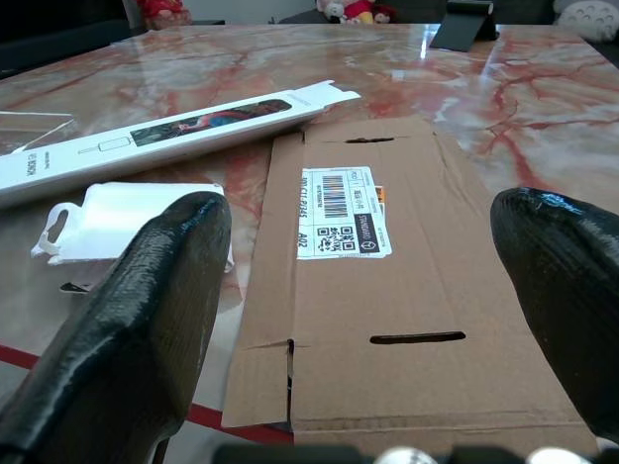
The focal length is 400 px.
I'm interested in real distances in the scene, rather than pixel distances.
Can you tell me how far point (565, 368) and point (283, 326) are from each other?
0.115m

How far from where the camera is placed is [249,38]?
0.810 meters

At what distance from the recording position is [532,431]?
0.421 ft

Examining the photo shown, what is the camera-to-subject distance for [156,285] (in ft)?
0.198

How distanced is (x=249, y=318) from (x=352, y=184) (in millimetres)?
120

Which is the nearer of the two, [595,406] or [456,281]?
[595,406]

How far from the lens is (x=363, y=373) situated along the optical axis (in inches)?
5.91

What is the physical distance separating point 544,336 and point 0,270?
0.864 feet

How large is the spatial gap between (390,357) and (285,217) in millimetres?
110

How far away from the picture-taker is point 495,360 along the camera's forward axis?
0.495 feet

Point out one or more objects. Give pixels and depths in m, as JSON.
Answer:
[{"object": "flat brown cardboard sheet", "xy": [390, 284], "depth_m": 0.188}]

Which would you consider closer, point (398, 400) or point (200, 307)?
point (200, 307)

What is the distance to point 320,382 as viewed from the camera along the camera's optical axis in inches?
5.84

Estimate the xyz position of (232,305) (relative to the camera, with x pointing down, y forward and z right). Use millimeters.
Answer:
(35, 190, -37)

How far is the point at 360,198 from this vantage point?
248 millimetres

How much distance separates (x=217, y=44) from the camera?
2.546 ft

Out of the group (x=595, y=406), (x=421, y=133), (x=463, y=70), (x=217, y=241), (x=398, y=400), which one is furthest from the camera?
(x=463, y=70)

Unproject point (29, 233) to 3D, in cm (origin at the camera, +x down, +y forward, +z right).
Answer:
(0.1, 24.8, -17.4)
